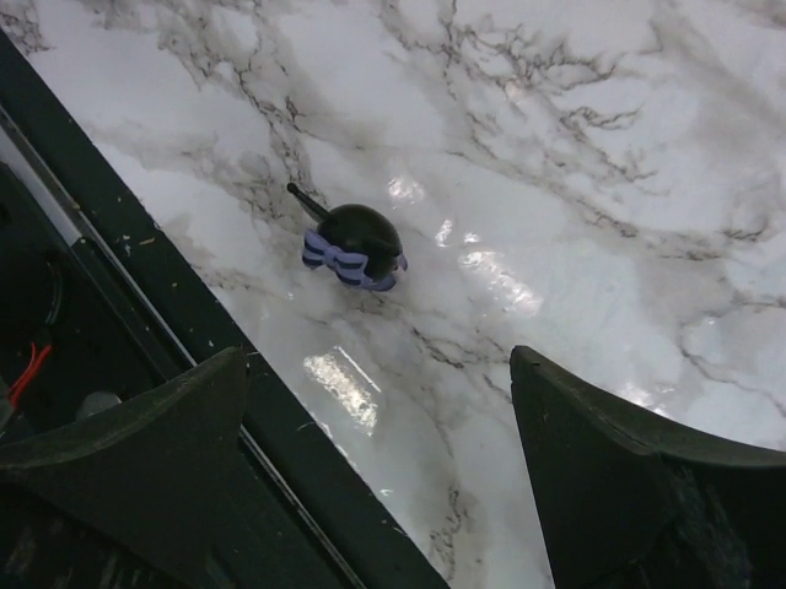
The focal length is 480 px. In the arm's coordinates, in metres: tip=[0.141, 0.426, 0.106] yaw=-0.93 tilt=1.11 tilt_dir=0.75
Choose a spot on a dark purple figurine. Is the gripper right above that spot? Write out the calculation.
Dark purple figurine: pixel (356, 242)
Going straight down, the gripper lands at: (420, 378)
Offset right in the picture: about -0.016 m
Offset up in the picture: about 0.049 m
Picture right, in the arm's axes = (cos(yaw), sin(yaw)) = (cos(-0.93), sin(-0.93)) = (0.598, -0.802)
Picture up, in the arm's axes = (-sin(yaw), cos(yaw)) = (0.802, 0.598)
Move = offset right * picture right + offset up * picture up = -0.016 * (0.598, -0.802) + 0.049 * (0.802, 0.598) = (0.030, 0.042) m
Target = tip + move = (0.141, 0.426) + (0.030, 0.042) = (0.171, 0.468) m
Distance to move = sqrt(0.030^2 + 0.042^2) = 0.052 m
Lined up (within 0.02 m)? 0.052 >= 0.02, so no
